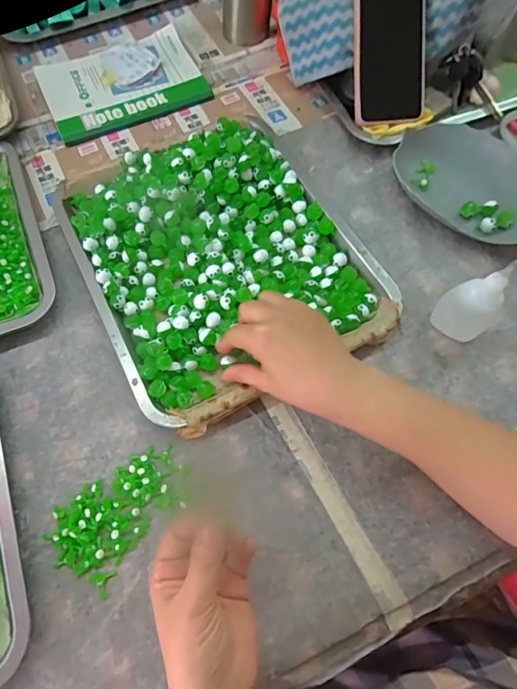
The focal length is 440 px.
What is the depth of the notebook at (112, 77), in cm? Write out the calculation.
Edges: (48, 108), (194, 61)
True span ≈ 19.6 cm
Span in pixels = sqrt((194 - 48)^2 + (108 - 61)^2) = 153 px
Depth = focal length * true span / span in pixels = 440 * 19.6 / 153 = 56.4 cm
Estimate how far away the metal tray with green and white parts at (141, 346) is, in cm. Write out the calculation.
Edges: (138, 408), (392, 278)
True span ≈ 28.0 cm
Span in pixels = sqrt((392 - 138)^2 + (408 - 278)^2) = 285 px
Depth = focal length * true span / span in pixels = 440 * 28.0 / 285 = 43.2 cm
